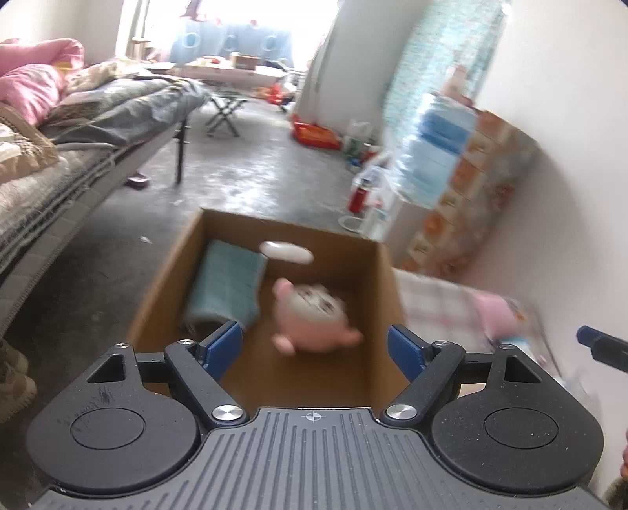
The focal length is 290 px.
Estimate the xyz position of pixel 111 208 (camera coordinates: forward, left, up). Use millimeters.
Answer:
(1063, 902, 227)

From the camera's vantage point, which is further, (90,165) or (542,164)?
(542,164)

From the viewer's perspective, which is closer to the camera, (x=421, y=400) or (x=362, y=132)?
(x=421, y=400)

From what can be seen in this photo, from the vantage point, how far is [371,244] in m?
0.438

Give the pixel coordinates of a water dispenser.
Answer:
(431, 157)

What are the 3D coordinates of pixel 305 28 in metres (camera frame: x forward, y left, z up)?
(2.694, 0.126, 2.713)

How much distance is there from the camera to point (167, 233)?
1.059m

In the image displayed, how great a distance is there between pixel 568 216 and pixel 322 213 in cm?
112.6

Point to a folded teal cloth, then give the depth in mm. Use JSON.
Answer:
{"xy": [223, 288], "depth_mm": 372}

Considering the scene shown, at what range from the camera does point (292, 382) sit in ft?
1.161

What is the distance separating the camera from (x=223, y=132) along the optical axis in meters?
1.958

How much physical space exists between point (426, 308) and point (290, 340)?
27.9cm

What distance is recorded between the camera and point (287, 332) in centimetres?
36.9

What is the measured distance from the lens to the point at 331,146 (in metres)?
2.206

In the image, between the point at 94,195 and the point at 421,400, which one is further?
the point at 94,195

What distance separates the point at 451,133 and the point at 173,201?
1170 mm

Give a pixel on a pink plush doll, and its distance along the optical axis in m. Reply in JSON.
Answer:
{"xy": [314, 317], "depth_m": 0.367}

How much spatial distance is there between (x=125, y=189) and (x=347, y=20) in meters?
2.024

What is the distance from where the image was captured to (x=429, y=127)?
2.959ft

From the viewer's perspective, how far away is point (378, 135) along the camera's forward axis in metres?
2.143

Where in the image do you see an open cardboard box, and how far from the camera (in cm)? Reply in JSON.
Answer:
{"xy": [274, 224], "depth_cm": 42.1}

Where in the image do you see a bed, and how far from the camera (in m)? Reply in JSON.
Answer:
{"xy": [79, 164], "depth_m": 0.453}
